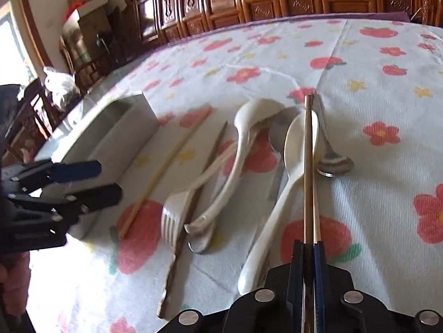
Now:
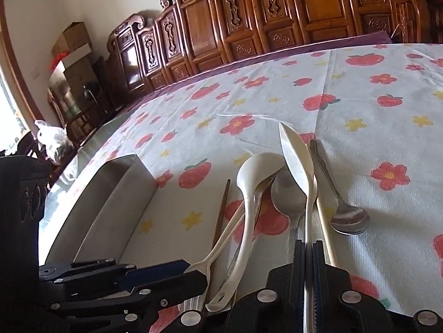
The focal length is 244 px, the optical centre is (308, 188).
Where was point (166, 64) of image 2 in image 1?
[182, 19]
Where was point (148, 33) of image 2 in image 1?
out of view
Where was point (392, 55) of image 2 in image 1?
[407, 32]
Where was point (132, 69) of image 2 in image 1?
[147, 21]
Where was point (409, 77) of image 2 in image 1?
[418, 53]
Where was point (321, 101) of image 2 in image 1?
[328, 62]
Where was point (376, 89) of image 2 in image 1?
[384, 58]
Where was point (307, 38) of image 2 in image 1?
[327, 8]
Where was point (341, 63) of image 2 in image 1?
[355, 32]
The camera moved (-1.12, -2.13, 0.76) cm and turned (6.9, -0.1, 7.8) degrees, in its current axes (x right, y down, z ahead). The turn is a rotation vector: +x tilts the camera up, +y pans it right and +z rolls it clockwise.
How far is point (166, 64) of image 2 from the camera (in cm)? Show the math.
In image 1: (182, 19)
Lens distortion: too large to triangulate
Depth by eye: about 123.3 cm
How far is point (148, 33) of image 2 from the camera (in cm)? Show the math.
In image 1: out of view, so can't triangulate
Depth by eye: about 112.0 cm
